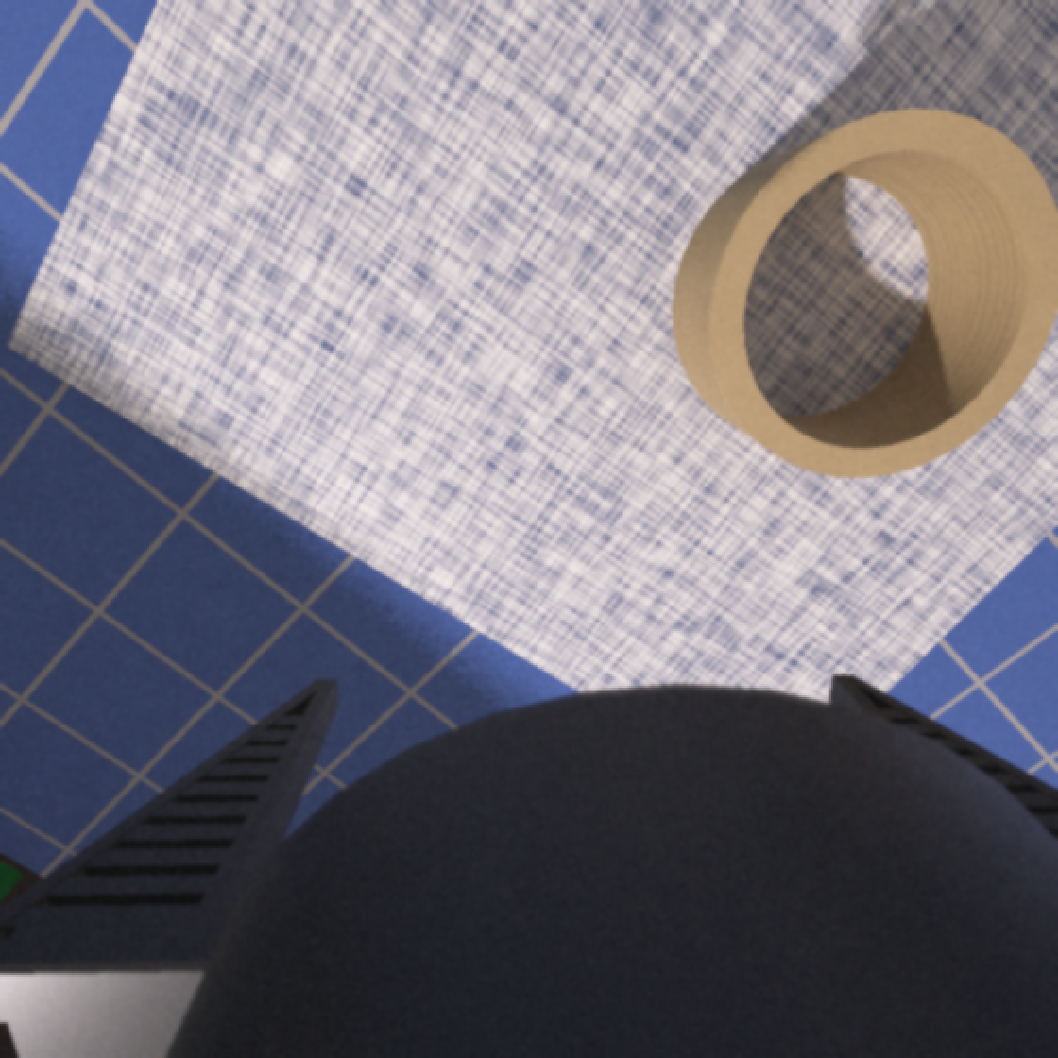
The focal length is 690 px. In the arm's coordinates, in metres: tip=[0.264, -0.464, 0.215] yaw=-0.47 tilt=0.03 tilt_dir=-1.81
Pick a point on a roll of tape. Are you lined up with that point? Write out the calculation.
Roll of tape: pixel (966, 308)
Spot straight below the gripper: (544, 455)
Gap right in the image ≈ 0.127 m
Gap up in the image ≈ 0.050 m
Image right, in the arm's axes = (cos(yaw), sin(yaw)) = (cos(-0.47), sin(-0.47)) = (0.892, -0.453)
Image up, in the arm's axes = (-sin(yaw), cos(yaw)) = (0.453, 0.892)
Move = gap right × image right + gap up × image up = 0.127 × (0.892, -0.453) + 0.050 × (0.453, 0.892) = (0.136, -0.013) m
New position = tip + move = (0.264, -0.464) + (0.136, -0.013) = (0.400, -0.477) m
Length of the move = √(0.136² + (-0.013)²) = 0.137 m
Lined up (within 0.02 m)? 0.137 ≥ 0.02, so no
